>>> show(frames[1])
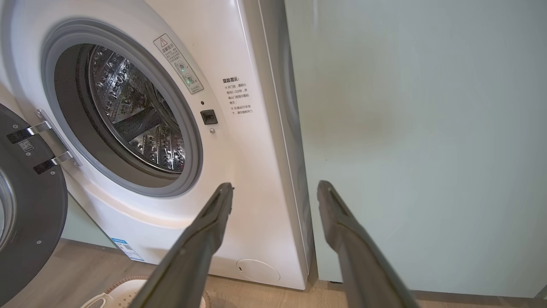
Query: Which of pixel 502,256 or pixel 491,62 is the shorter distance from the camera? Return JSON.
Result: {"estimate": "pixel 491,62"}
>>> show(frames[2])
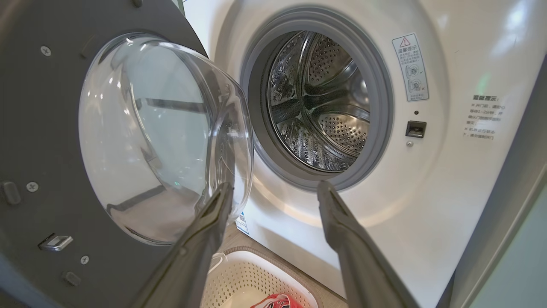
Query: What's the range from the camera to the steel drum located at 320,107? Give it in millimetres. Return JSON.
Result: {"estimate_mm": 754}
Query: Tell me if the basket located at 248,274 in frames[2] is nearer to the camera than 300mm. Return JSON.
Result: {"estimate": false}
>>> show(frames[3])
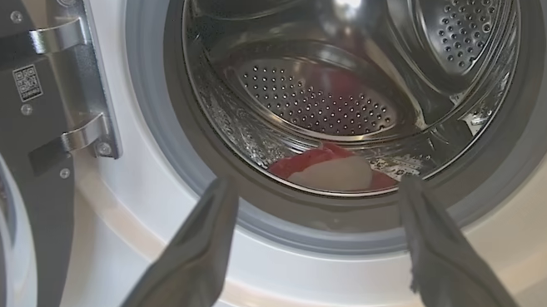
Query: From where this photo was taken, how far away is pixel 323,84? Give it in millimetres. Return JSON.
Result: {"estimate_mm": 696}
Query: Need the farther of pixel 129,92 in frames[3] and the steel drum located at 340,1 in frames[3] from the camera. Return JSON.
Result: {"estimate": "steel drum located at 340,1 in frames[3]"}
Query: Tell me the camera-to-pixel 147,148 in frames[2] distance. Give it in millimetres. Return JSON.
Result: {"estimate_mm": 232}
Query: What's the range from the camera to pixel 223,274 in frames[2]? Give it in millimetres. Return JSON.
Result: {"estimate_mm": 552}
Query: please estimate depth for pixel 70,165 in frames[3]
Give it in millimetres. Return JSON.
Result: {"estimate_mm": 336}
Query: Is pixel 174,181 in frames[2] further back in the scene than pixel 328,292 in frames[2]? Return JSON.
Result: {"estimate": false}
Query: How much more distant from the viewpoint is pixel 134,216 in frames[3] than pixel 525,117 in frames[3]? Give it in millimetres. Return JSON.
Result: {"estimate_mm": 115}
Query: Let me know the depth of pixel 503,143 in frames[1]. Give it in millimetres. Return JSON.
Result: {"estimate_mm": 236}
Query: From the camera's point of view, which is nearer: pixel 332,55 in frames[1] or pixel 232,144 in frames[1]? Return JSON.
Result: {"estimate": "pixel 332,55 in frames[1]"}
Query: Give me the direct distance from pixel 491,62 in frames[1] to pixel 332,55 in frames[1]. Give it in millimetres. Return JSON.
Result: {"estimate_mm": 158}
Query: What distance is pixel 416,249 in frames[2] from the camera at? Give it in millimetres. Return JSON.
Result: {"estimate_mm": 341}
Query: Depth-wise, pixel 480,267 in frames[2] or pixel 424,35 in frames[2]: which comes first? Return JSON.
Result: {"estimate": "pixel 424,35 in frames[2]"}
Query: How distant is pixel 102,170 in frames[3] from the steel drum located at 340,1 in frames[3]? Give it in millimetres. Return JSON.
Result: {"estimate_mm": 431}
